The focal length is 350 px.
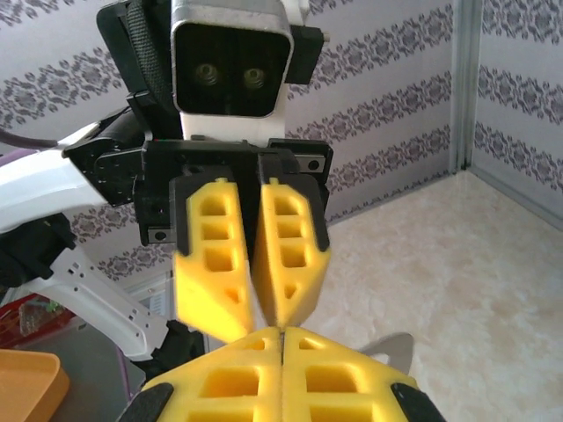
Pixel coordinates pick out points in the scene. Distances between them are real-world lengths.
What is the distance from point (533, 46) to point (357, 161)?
15.43 inches

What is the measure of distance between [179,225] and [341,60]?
670mm

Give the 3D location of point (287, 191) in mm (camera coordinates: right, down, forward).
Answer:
(2, -10, 152)

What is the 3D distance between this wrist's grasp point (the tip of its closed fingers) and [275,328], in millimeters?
8

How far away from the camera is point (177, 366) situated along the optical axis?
0.532 meters

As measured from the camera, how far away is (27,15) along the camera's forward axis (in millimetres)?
532

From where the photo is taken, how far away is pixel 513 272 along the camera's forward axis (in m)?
0.611

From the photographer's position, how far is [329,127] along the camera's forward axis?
774 mm

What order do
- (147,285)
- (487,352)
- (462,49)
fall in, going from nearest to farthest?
(487,352)
(462,49)
(147,285)

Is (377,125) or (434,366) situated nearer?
(434,366)

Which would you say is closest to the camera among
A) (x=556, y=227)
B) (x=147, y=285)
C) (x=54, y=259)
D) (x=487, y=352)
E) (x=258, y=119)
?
(x=258, y=119)

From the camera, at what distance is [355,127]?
0.790 meters

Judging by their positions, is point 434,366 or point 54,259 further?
point 434,366

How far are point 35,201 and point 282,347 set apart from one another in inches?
12.94

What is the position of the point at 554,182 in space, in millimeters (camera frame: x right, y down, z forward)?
(538, -64, 674)

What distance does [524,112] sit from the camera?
2.237ft

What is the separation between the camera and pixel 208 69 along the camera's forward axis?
0.138 m

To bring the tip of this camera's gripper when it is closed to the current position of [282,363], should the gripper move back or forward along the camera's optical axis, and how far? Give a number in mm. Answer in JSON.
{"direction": "back", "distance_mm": 22}

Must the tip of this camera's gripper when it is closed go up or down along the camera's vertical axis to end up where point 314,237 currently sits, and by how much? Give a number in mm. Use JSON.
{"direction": "up", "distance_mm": 26}

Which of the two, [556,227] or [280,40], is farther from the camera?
[556,227]

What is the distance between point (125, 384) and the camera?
65.3cm

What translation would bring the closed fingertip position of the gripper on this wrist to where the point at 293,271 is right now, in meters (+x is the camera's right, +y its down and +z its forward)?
(0.004, -0.014, 0.036)

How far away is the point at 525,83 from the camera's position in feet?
2.147

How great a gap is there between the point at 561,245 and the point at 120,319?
754 millimetres

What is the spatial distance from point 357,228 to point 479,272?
0.883 ft

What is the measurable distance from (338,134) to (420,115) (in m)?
0.208

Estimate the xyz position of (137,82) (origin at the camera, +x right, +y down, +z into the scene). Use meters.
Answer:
(-0.092, -0.085, 0.220)
